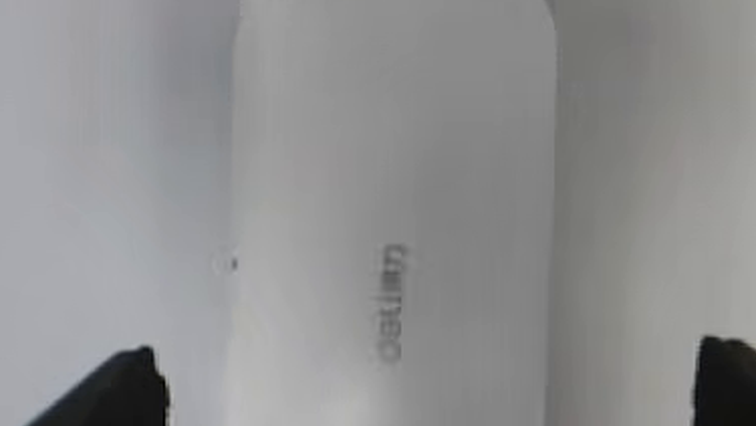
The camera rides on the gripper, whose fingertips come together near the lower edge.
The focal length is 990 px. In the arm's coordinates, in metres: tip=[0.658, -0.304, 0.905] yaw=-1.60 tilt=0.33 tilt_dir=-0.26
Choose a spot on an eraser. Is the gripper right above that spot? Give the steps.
Eraser: at (390, 311)
Where the gripper would land: (391, 293)
Gap right in the picture: about -0.001 m
Gap up in the picture: about -0.004 m
Picture right, in the arm's axes = (cos(yaw), sin(yaw)) = (cos(-1.60), sin(-1.60)) = (-0.029, -1.000)
Picture up, in the arm's axes = (-sin(yaw), cos(yaw)) = (1.000, -0.029)
Move = gap right * picture right + gap up * picture up = -0.001 * (-0.029, -1.000) + (-0.004) * (1.000, -0.029) = (-0.004, 0.001) m
New position = tip + move = (0.658, -0.304) + (-0.004, 0.001) = (0.654, -0.303) m
Length of the move = sqrt((-0.004)^2 + 0.001^2) = 0.004 m
Lined up (within 0.02 m)? 0.004 < 0.02, so yes
